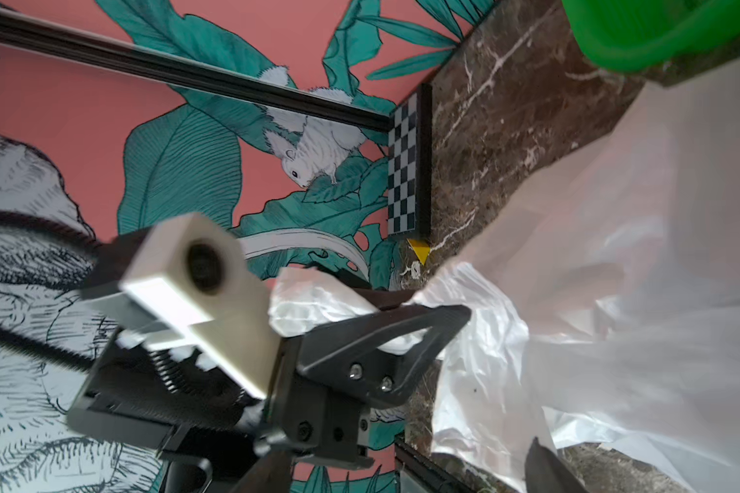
Robot self-check: advance 18 cm in gripper direction; still short of the green basket at (x=645, y=13)? Yes or no? yes
Work out how much the end effector should move sideways and vertically to point at the green basket at (x=645, y=13). right: 21.3 cm and up: 14.7 cm
